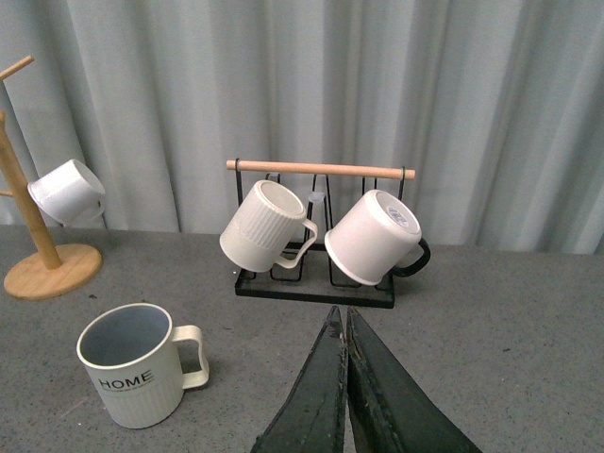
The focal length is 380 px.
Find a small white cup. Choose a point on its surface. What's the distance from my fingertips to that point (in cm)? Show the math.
Where the fingertips would meet: pixel (332, 315), depth ≈ 10.0 cm
Small white cup: pixel (66, 192), depth ≈ 50.9 cm
Ahead = object depth − fingertip depth = 50.9 − 10.0 = 40.9 cm
Right of the fingertips ≈ -33.0 cm
Down from the fingertips ≈ -7.4 cm
Distance = √(ahead² + right² + down²) = √(40.9² + (-33.0)² + (-7.4)²) = 53.1 cm
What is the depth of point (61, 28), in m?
0.549
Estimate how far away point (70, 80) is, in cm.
59.0
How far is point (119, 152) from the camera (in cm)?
61.1
